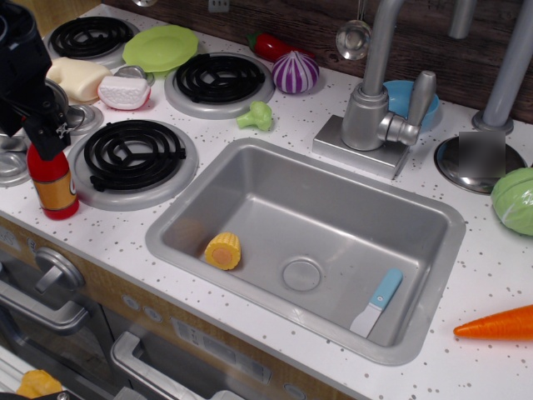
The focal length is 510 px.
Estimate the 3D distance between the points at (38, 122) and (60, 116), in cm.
2.0
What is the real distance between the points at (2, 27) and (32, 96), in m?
0.049
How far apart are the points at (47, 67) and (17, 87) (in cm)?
2.8
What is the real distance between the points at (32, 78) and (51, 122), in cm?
3.5
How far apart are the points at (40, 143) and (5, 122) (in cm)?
5.9
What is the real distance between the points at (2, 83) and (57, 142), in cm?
6.7
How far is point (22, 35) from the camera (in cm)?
35.4
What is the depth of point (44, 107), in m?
0.360
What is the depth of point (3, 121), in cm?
41.9
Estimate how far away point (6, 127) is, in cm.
42.4
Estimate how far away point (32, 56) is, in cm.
36.8
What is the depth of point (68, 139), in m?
0.414
